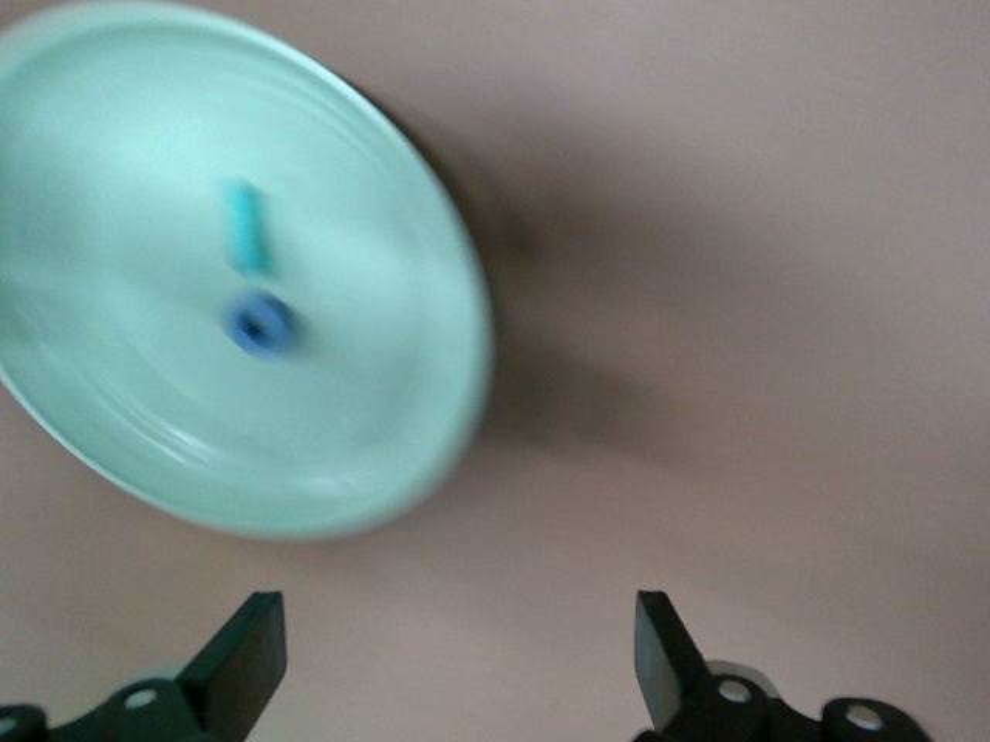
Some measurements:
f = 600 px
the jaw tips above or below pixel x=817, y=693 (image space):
Above
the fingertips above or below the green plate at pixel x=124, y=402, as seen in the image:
Below
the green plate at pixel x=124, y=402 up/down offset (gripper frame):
Up by 4.3 centimeters
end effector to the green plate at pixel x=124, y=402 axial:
9.4 centimeters
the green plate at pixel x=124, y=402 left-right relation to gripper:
Left
